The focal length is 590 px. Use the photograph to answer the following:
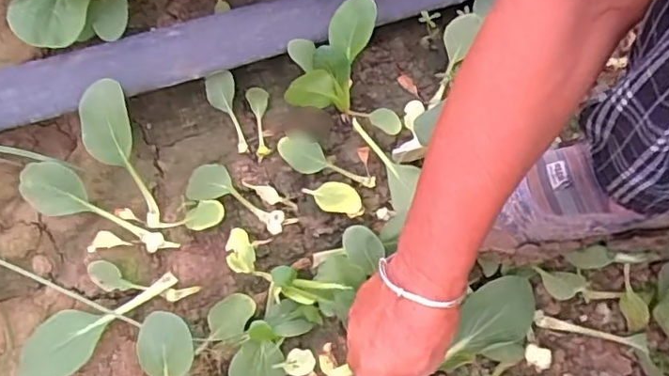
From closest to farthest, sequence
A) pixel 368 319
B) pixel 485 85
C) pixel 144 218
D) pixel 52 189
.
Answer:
pixel 485 85
pixel 368 319
pixel 52 189
pixel 144 218

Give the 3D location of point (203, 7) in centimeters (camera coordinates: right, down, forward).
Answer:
(-14.3, -19.7, 63.6)

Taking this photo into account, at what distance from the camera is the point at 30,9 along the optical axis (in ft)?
1.802

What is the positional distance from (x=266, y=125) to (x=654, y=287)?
393 mm

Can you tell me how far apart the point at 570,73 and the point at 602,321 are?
267mm

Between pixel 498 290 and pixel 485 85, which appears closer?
pixel 485 85

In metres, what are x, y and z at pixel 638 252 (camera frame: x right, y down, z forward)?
(0.263, 0.056, 0.514)

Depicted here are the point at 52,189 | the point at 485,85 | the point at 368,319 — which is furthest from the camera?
the point at 52,189

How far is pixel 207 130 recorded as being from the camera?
60.7 cm

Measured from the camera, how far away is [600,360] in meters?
0.520

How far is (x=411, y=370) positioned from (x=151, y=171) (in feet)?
1.062

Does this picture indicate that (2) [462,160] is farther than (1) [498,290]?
No

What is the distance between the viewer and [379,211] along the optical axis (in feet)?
1.865

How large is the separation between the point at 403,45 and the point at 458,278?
1.035 ft

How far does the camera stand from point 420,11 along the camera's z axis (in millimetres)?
612

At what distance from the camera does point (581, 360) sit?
52.5cm

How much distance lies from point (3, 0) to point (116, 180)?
22.7cm

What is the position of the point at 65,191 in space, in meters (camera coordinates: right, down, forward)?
(-0.240, 0.003, 0.520)

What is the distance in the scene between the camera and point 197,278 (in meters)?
0.541

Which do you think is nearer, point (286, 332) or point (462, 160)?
point (462, 160)

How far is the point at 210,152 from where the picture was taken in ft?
1.947

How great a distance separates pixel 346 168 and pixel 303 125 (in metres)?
0.064

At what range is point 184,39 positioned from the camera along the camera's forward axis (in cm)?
56.8
